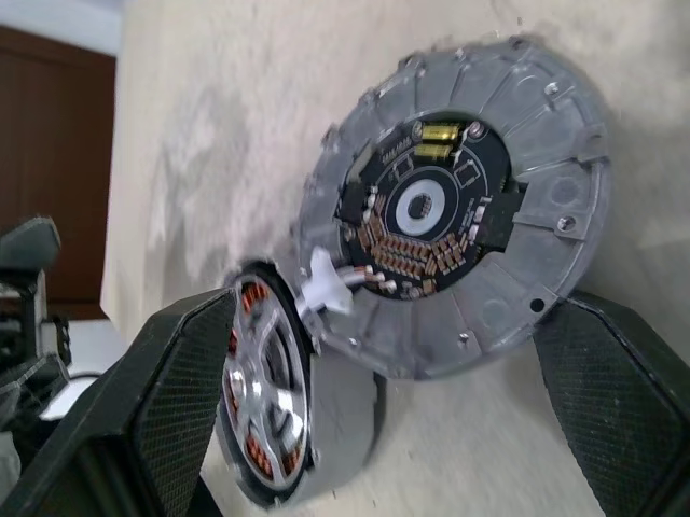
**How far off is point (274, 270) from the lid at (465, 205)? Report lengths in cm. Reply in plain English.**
The lid at (465, 205) and point (274, 270) are 8.2 centimeters apart.

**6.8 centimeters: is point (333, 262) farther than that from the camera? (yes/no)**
yes

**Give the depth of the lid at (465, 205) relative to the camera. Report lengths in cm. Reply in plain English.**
The lid at (465, 205) appears at a camera distance of 10.3 centimeters.

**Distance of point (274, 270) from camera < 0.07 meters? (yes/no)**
no

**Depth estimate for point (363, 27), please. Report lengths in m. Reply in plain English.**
In camera coordinates, point (363, 27) has a depth of 0.163 meters.

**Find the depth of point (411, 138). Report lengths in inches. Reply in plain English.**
Seen from the camera, point (411, 138) lies at a depth of 4.7 inches.

